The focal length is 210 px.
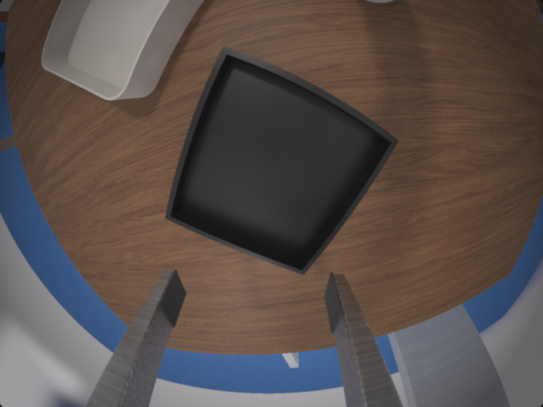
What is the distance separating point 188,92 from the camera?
0.571 ft

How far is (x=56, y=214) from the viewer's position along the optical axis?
25.5 centimetres

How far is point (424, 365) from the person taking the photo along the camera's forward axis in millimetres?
694

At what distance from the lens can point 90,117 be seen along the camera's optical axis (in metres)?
0.180

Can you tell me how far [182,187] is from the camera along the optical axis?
0.698ft

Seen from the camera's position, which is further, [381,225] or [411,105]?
[381,225]

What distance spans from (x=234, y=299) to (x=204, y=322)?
0.395ft

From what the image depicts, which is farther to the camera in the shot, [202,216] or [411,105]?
[202,216]

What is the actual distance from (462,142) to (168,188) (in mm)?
366

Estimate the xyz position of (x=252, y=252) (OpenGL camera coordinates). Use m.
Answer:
(-0.021, -0.055, -0.228)

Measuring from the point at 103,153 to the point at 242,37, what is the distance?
8.42 inches

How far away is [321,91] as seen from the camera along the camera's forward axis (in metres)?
0.150

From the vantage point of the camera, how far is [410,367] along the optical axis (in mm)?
727

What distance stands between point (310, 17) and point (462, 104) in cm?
20.1

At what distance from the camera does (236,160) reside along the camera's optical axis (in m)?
0.203

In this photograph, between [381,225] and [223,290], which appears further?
[223,290]

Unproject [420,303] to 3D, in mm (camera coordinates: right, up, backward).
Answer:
(305, -205, -320)
